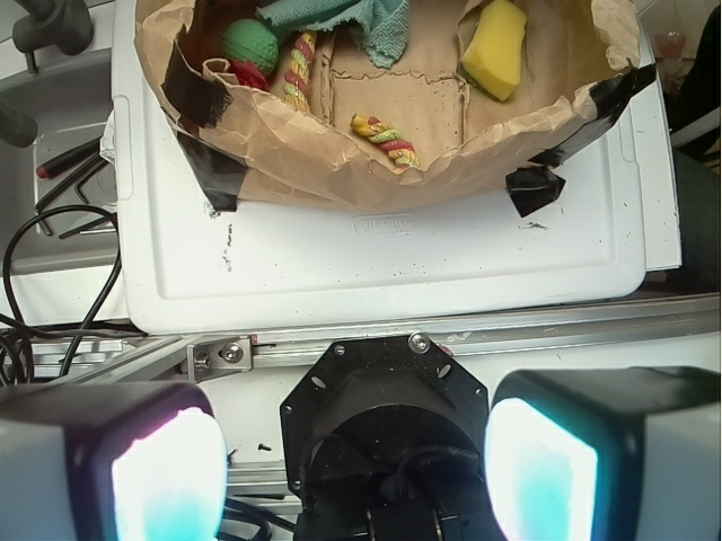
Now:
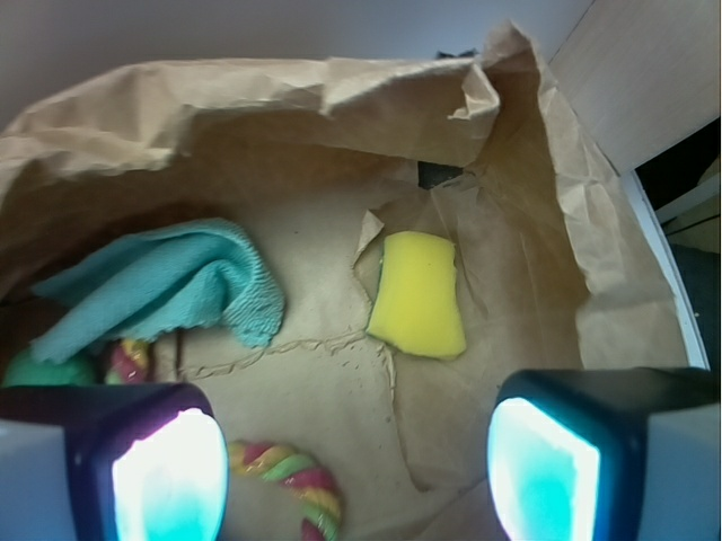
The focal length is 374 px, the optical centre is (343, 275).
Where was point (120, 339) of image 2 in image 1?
[303, 32]
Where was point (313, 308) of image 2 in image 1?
[422, 52]
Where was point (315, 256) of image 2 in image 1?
[430, 20]
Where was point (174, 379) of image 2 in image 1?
[327, 71]
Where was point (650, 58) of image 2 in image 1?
out of view
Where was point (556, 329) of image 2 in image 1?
[577, 75]
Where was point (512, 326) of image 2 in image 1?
[549, 87]
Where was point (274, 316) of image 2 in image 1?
[401, 44]
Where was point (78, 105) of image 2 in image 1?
out of view
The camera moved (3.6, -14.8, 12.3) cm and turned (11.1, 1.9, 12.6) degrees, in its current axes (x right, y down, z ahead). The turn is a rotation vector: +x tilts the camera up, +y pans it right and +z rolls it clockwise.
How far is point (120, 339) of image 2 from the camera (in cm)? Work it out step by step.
Match in image 1: (303, 32)
Lens distortion: too large to triangulate
Estimated depth ≈ 18.0 cm
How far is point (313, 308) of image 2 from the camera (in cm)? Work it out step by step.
Match in image 1: (422, 52)
Lens distortion: too large to triangulate
Estimated depth ≈ 20.2 cm
